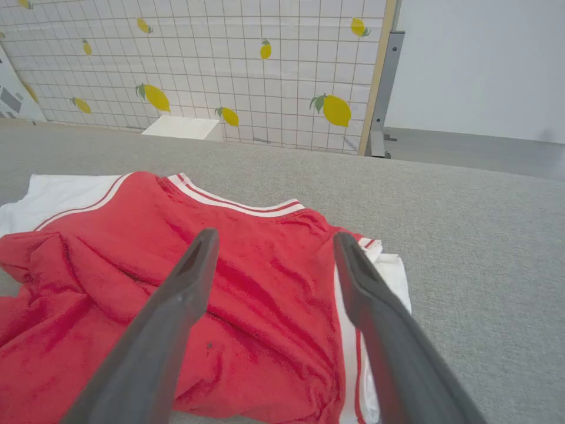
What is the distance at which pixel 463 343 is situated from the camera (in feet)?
0.677

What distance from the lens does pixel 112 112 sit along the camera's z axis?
102.6 cm

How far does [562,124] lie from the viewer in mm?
915

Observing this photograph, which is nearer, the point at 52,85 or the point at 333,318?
the point at 333,318

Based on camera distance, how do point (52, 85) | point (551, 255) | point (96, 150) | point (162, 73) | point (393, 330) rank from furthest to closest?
point (52, 85)
point (162, 73)
point (96, 150)
point (551, 255)
point (393, 330)

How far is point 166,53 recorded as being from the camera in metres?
0.830

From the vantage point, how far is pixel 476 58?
0.846m

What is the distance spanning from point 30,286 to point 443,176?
43.6cm

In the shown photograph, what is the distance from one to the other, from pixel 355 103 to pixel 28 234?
0.793m

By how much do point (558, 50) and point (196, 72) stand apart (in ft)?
3.320

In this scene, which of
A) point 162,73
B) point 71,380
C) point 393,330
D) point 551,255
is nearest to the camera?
point 393,330

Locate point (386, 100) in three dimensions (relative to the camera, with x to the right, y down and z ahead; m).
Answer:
(0.340, -0.362, 0.962)

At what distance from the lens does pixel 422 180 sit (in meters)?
0.358

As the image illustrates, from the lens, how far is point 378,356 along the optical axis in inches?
2.88

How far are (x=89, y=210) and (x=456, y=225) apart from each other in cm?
36.8

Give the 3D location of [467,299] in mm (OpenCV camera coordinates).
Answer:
(144, 68, 232)

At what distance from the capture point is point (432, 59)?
872 mm

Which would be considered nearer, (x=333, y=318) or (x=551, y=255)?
(x=333, y=318)

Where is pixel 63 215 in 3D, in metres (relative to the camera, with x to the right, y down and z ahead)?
(-0.215, 0.004, 0.271)

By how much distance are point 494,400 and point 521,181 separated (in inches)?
11.27

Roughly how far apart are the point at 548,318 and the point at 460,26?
877 mm

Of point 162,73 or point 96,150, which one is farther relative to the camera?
point 162,73

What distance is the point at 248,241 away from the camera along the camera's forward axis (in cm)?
25.9
